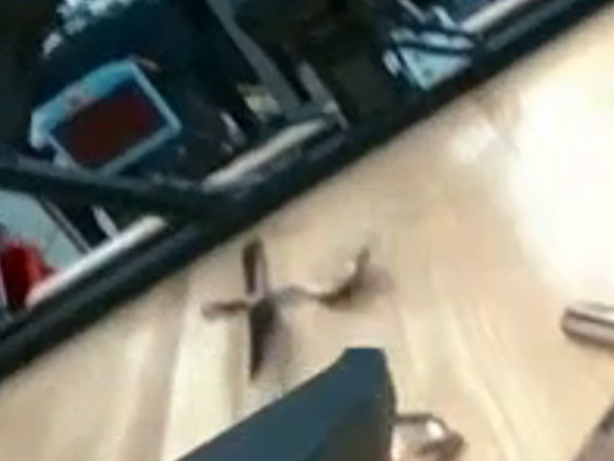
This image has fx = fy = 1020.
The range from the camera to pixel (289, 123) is 34.7 in.
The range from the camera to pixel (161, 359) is 25.9 in.
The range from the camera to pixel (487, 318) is 17.8 in.
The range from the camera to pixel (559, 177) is 20.8 in.
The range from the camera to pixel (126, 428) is 23.7 in.
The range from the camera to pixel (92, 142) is 112.0 in.
